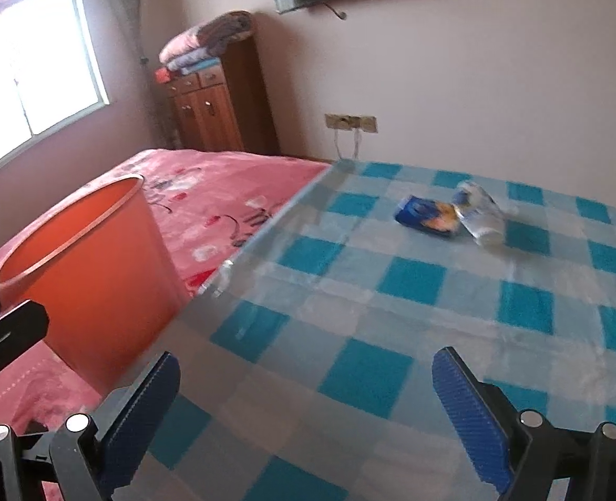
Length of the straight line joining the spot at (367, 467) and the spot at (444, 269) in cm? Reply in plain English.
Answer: Somewhere around 19.8 cm.
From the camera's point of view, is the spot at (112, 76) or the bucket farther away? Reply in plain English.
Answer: My answer is the spot at (112, 76).
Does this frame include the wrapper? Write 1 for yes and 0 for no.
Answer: 1
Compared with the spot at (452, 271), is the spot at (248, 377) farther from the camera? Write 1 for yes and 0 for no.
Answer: 0
